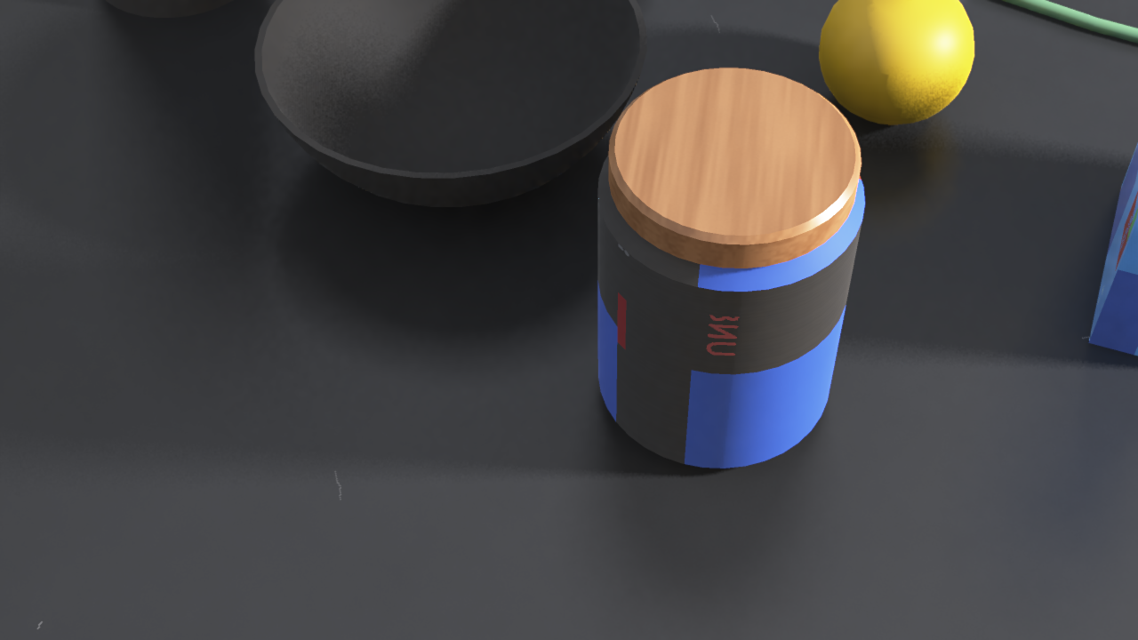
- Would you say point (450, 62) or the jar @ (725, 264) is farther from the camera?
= point (450, 62)
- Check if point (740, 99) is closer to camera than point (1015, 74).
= yes
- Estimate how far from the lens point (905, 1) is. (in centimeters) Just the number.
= 63.6
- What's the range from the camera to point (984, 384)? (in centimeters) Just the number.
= 58.3
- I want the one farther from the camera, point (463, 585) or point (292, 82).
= point (292, 82)
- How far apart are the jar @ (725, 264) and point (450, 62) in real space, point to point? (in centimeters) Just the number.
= 27.0
